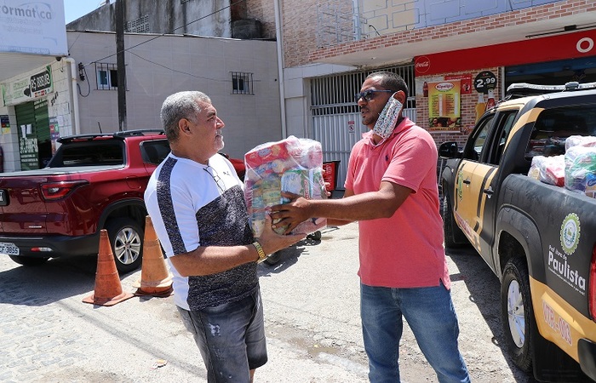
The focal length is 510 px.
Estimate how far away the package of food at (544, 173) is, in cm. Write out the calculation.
Opposite edges: (527, 174), (564, 174)
Physical size: about 23.9 cm
Size in pixels = 564 - 527 = 37 px
Distance = focal length * physical size / size in pixels = 510 * 23.9 / 37 = 329.4 cm
